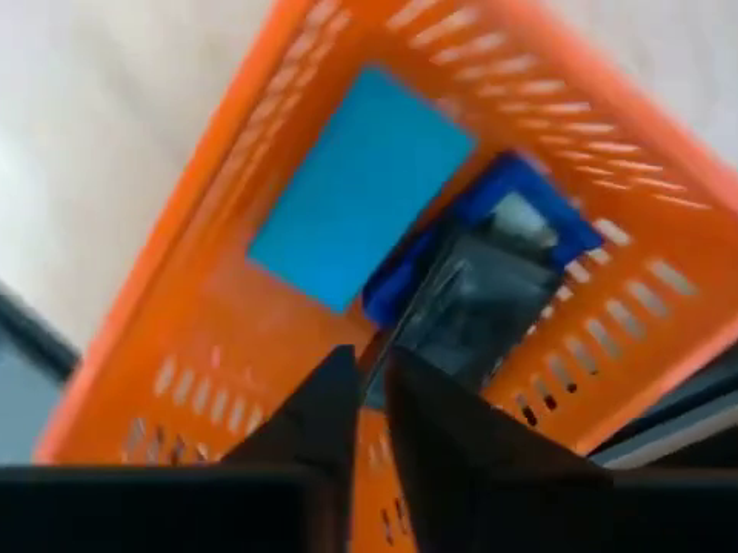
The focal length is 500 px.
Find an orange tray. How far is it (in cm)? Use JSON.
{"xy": [214, 338], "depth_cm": 16.9}
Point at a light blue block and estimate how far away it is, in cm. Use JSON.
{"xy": [391, 148], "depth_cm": 12.5}
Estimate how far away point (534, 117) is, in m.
0.119
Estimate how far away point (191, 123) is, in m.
0.142
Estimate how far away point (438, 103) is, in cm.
13.0
